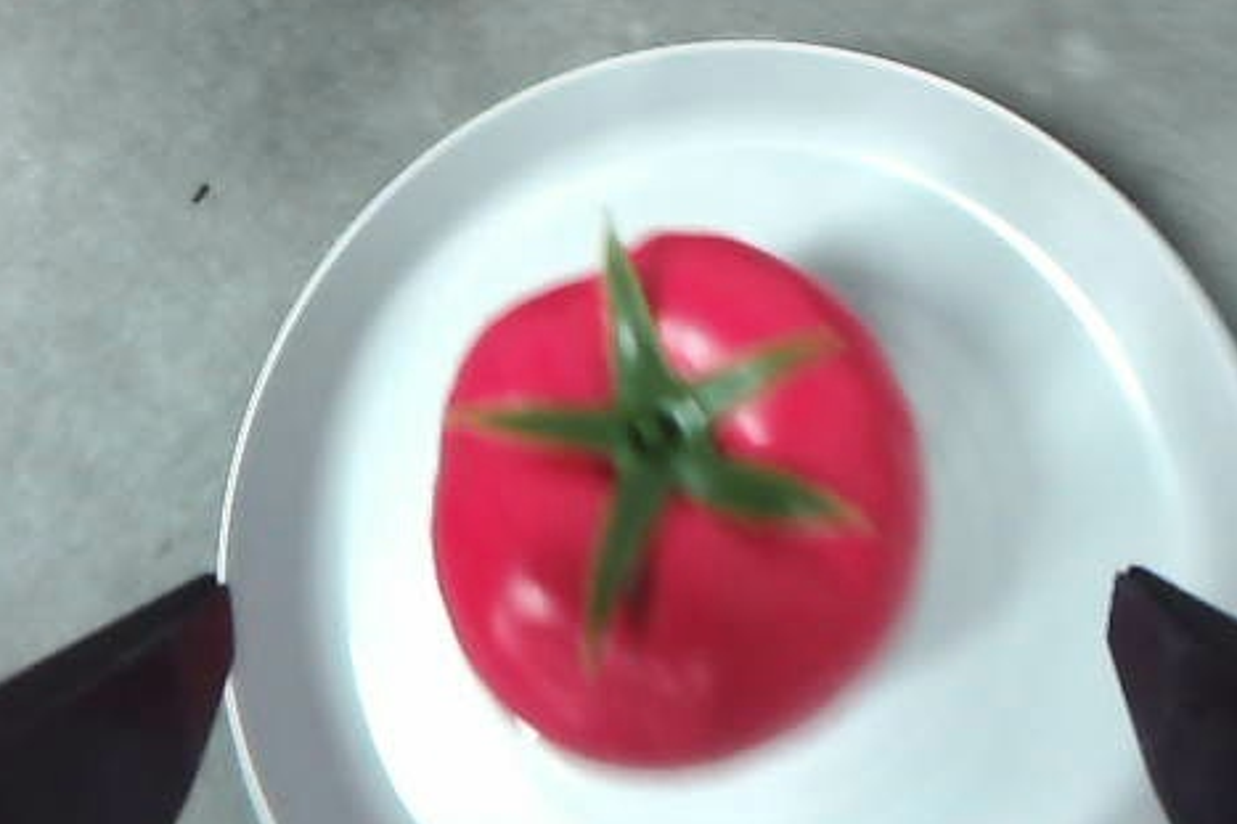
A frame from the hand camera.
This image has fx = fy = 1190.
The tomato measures seven centimetres across.
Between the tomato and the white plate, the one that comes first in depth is the tomato.
